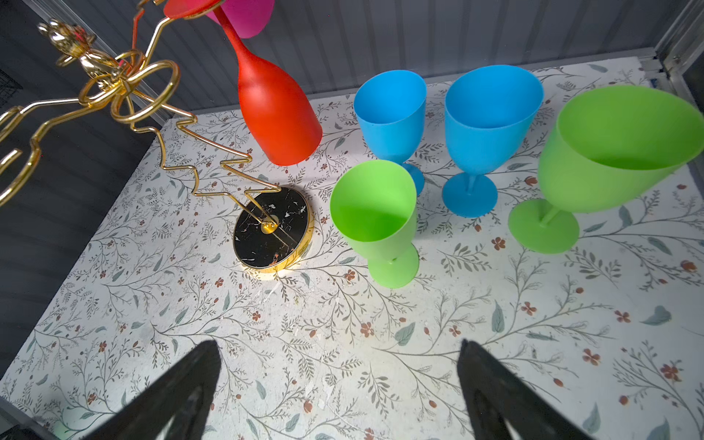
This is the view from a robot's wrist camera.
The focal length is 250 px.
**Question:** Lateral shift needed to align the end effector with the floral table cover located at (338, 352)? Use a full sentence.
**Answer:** To line the gripper up with the floral table cover, it needs to move 2 mm to the right.

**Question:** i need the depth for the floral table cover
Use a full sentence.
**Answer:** The photo places the floral table cover at a depth of 333 mm.

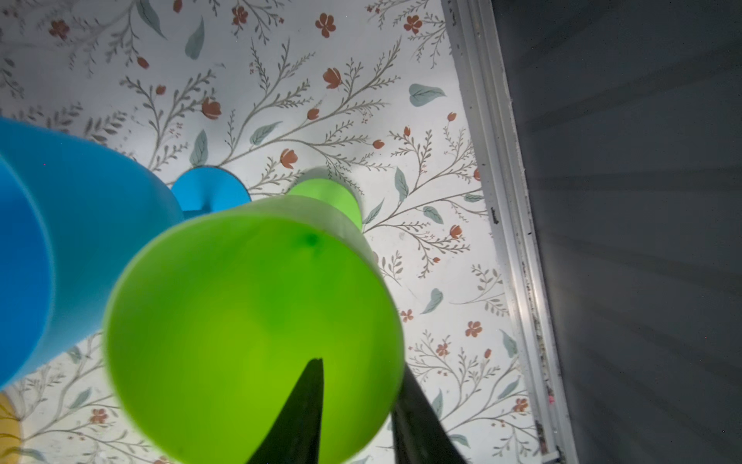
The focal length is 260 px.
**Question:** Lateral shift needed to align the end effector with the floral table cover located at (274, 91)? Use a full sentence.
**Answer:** To line the gripper up with the floral table cover, it needs to move 68 mm to the left.

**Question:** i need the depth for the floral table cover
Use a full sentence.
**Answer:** The photo places the floral table cover at a depth of 222 mm.

